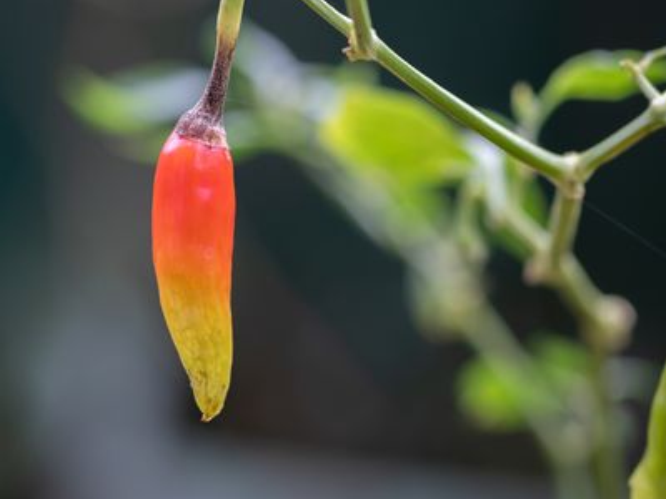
Prompt: longest dimension the chili pepper seen at (197, 260)
Use cm.
Response: ~2.9 centimeters

Prompt: What gripper opening do I need for the chili pepper seen at (197, 260), in cm?
Response: ~0.8 centimeters

